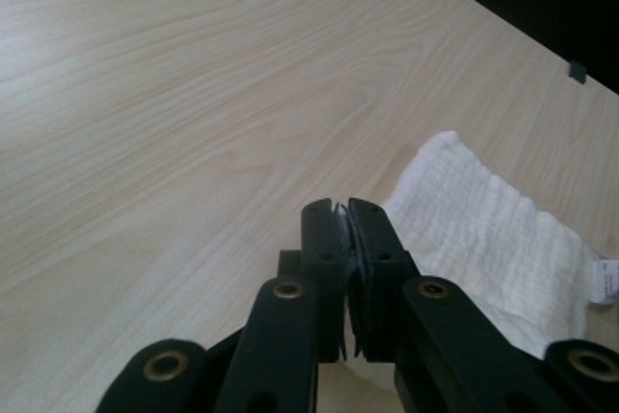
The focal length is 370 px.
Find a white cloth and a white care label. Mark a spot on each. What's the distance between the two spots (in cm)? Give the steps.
White cloth: at (480, 238), depth ≈ 24.1 cm
White care label: at (616, 272), depth ≈ 25.1 cm
Offset across the image ≈ 10.1 cm
Depth offset = 25.1 - 24.1 = 1.0 cm
Distance = √(offset across the image² + depth offset²) = √(10.1² + 1.0²) = 10.1 cm
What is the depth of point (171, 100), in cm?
22.7
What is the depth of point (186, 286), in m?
0.169
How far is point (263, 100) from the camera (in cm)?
25.2
